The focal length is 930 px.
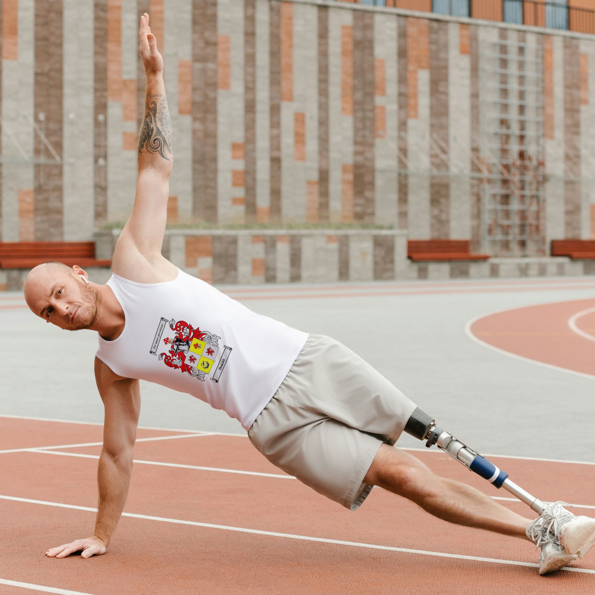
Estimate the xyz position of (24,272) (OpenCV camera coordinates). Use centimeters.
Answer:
(-770, -69, 2623)

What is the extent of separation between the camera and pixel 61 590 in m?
3.79

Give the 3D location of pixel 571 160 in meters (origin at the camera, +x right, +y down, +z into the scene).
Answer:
(11.09, -5.54, 37.69)

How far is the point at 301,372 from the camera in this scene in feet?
12.8

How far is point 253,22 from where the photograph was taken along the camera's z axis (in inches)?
1233

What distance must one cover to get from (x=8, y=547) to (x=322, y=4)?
30273mm

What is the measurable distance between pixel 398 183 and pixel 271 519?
1169 inches

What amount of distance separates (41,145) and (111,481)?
2558 cm

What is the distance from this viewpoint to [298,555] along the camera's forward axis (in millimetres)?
4309

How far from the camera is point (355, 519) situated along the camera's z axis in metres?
4.95

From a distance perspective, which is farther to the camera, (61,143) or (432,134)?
(432,134)

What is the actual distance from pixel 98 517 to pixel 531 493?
102 inches

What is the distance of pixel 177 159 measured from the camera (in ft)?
98.8

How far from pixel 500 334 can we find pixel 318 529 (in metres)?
10.5

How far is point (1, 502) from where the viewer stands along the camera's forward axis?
5.32 meters

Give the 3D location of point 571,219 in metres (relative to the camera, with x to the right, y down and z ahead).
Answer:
(11.11, -3.18, 37.72)

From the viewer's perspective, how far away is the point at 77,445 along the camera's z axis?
6852mm

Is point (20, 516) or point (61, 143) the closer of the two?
point (20, 516)

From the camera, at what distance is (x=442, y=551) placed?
4.34 meters

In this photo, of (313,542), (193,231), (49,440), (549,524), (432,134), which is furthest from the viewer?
(432,134)

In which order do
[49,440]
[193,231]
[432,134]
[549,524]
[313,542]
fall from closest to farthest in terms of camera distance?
[549,524] < [313,542] < [49,440] < [193,231] < [432,134]

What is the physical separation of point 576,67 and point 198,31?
53.8ft

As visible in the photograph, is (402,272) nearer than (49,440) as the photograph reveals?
No
